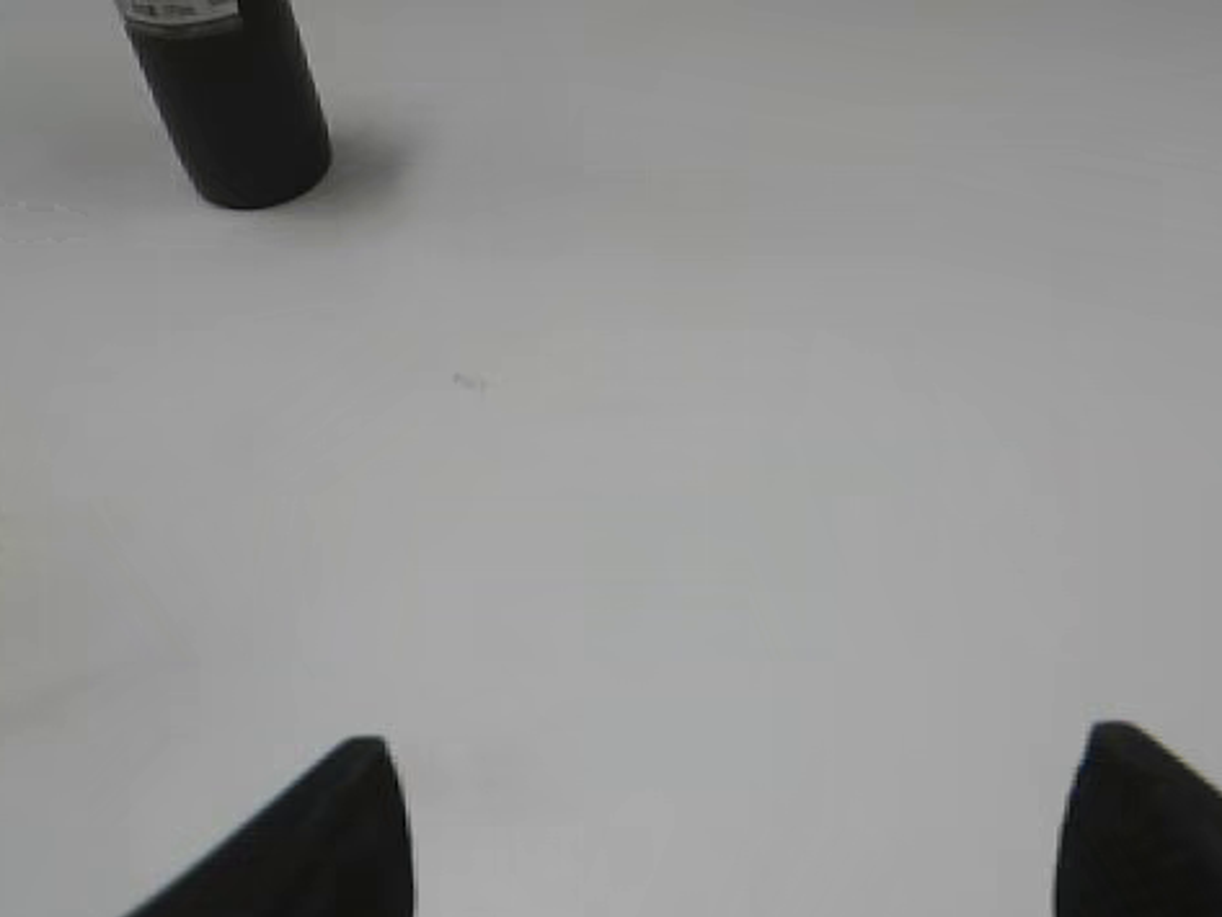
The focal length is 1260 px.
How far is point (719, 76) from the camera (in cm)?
56.3
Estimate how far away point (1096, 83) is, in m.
0.556
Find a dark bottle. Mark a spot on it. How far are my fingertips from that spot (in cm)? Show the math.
Where the fingertips would meet: pixel (742, 838), depth ~ 12.1 cm
Dark bottle: pixel (223, 63), depth ~ 46.0 cm
Forward = object depth - fingertip depth = 46.0 - 12.1 = 33.9 cm
Right of the fingertips ~ -19.0 cm
Down from the fingertips ~ -20.9 cm
Distance = sqrt(forward**2 + right**2 + down**2) = sqrt(33.9**2 + (-19.0)**2 + (-20.9)**2) = 44.1 cm
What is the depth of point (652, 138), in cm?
53.5
